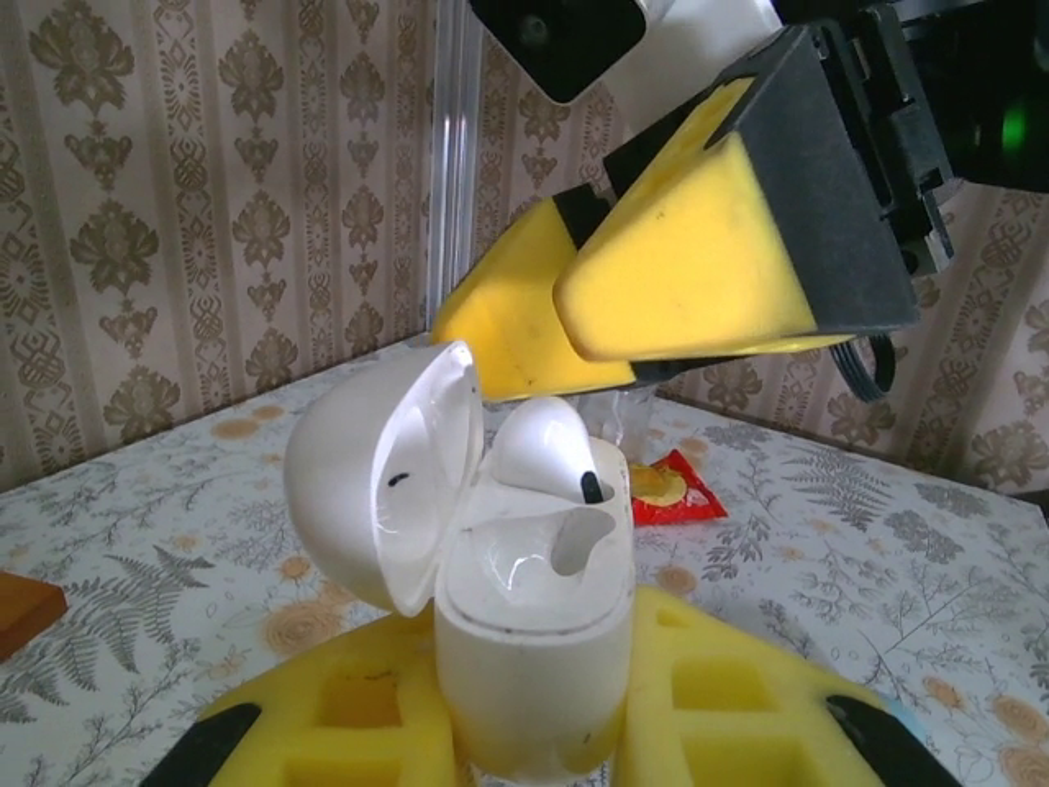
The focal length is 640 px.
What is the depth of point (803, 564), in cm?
47.1
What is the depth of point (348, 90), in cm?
66.5
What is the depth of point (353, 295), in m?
0.754
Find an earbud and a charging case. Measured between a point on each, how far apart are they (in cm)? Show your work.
Earbud: at (541, 450), depth: about 8.1 cm
Charging case: at (405, 517), depth: about 6.6 cm
Gap across the image: about 1.5 cm
Depth gap = 8.1 - 6.6 = 1.5 cm
Straight-line distance = sqrt(gap across the image^2 + depth gap^2) = sqrt(1.5^2 + 1.5^2) = 2.1 cm
